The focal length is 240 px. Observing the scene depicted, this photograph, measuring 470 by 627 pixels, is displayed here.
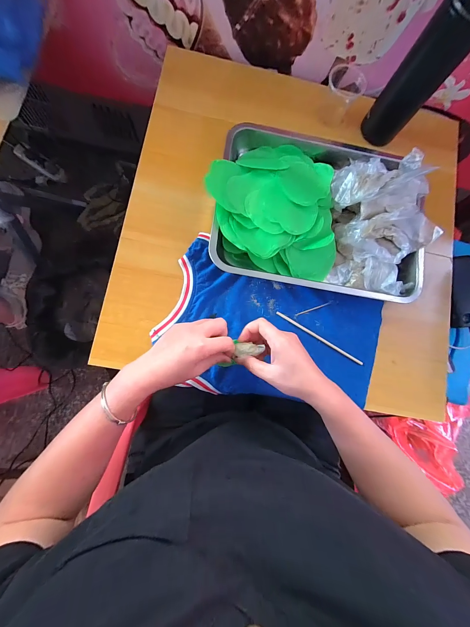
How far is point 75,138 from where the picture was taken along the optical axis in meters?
0.94

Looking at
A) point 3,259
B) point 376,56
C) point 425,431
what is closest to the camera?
point 376,56

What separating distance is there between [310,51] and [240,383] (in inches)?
25.60

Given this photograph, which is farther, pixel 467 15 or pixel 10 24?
pixel 10 24

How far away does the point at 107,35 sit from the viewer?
1.669 ft

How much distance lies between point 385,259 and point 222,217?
10.99 inches

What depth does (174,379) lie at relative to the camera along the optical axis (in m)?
0.29

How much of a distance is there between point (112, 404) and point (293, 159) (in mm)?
485

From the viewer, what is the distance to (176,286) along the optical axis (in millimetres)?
419

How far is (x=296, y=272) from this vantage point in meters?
0.40

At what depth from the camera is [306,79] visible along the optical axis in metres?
0.52

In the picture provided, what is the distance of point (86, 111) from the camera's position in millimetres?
905

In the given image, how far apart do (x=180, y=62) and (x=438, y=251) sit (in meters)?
0.65

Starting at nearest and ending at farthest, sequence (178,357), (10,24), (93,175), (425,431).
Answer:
1. (178,357)
2. (10,24)
3. (425,431)
4. (93,175)

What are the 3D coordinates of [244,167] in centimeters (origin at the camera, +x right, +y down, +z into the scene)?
(1.5, -24.0, 40.1)

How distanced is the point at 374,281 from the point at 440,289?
0.17 m

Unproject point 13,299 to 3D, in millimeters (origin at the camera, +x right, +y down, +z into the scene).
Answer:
(-638, -40, 700)

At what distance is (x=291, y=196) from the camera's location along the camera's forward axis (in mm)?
383

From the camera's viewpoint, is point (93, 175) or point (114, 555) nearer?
point (114, 555)

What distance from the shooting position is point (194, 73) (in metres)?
0.52

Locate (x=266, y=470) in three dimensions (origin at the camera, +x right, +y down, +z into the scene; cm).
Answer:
(2.9, 14.6, 22.7)

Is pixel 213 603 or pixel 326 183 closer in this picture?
pixel 213 603

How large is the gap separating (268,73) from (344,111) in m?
0.19
